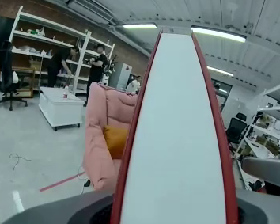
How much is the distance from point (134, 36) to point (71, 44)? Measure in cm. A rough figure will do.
approximately 258 cm

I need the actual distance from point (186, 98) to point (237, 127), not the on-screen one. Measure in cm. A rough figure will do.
approximately 379 cm

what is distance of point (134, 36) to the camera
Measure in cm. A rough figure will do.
approximately 485 cm

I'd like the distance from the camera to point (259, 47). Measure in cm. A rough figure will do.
approximately 163 cm

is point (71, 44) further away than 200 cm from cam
yes

